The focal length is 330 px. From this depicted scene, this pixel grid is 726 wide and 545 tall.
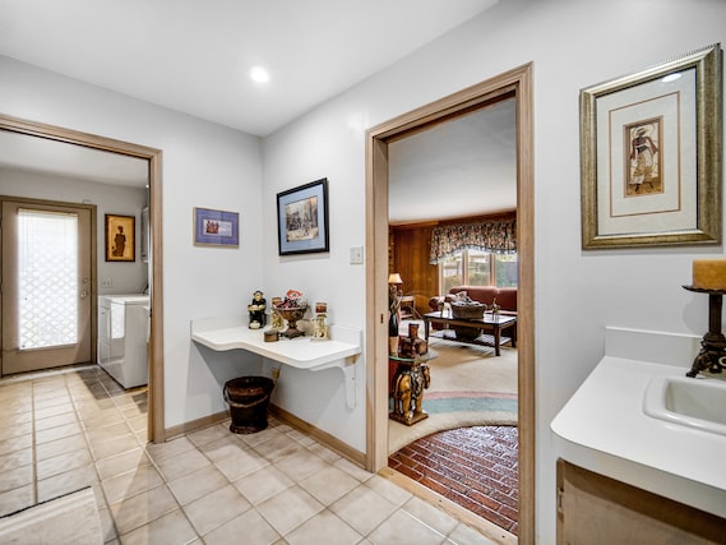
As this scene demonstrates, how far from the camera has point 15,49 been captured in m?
1.69

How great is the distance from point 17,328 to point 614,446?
17.3 ft

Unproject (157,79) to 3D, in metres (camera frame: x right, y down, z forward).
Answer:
(-1.27, -1.19, 2.01)

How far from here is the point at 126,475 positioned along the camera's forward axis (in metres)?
1.91

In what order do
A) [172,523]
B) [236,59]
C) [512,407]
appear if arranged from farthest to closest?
[512,407] → [236,59] → [172,523]

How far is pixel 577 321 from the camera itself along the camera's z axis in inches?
51.5

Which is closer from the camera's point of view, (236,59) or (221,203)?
(236,59)

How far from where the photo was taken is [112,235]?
418 centimetres

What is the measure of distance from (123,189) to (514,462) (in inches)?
205

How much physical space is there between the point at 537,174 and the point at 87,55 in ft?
7.81

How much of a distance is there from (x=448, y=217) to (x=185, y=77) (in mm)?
6408

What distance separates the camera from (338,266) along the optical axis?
7.29 ft

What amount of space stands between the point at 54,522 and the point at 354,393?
1.57 metres

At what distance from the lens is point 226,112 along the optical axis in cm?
244

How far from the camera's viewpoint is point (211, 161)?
257 centimetres

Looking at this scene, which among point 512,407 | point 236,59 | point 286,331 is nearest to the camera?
point 236,59

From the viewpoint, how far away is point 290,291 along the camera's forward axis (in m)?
2.39

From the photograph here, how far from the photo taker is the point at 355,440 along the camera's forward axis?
2098 millimetres

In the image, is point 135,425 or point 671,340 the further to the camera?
point 135,425

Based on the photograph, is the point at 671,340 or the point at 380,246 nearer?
the point at 671,340

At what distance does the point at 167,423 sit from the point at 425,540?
1.87 m

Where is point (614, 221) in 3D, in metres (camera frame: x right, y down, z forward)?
(0.89, -0.18, 1.23)

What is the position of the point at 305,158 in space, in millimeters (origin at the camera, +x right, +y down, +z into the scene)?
(-431, -841, 2456)
